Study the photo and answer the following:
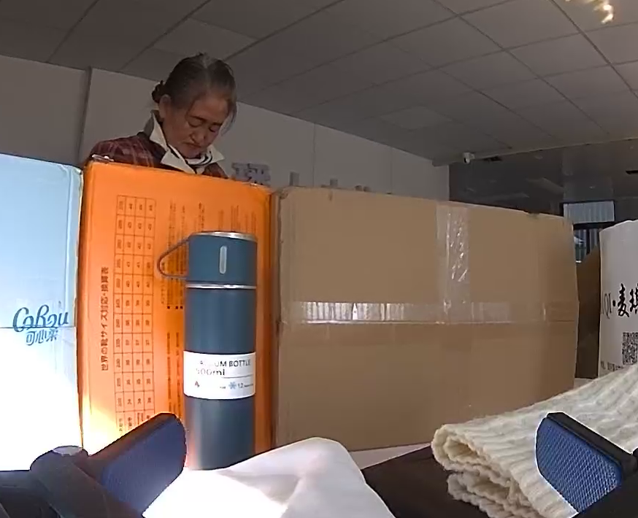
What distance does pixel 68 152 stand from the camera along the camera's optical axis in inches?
143.92

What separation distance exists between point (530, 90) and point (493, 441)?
4230 millimetres

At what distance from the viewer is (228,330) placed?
0.446 m

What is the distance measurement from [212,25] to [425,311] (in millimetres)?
3178

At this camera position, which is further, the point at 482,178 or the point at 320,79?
the point at 482,178

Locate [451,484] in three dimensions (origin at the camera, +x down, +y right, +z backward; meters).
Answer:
(0.142, 0.082, -0.317)

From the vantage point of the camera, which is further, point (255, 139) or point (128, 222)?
point (255, 139)

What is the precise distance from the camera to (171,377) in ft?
1.564

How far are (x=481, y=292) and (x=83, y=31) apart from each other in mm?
3464

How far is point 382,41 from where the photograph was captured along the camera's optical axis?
3402 millimetres

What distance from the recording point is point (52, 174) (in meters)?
0.412

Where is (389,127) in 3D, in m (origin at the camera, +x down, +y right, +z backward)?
(-1.256, 0.657, -5.071)

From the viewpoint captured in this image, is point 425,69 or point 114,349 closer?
point 114,349

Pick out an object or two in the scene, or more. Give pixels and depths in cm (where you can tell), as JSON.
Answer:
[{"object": "blue vacuum bottle", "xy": [220, 342], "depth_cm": 44.4}, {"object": "brown carton", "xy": [420, 313], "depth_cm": 57.4}, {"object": "folded cream knit", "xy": [610, 422]}, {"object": "person", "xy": [194, 123], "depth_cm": 115.9}, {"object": "dark brown garment", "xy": [413, 477], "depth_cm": 34.6}, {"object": "white cloth", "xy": [296, 503], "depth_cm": 29.0}]

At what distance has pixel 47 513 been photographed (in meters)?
0.075

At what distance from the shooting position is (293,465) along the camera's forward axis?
358 millimetres

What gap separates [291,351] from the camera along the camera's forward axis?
523 millimetres

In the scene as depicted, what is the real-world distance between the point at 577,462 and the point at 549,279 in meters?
0.592
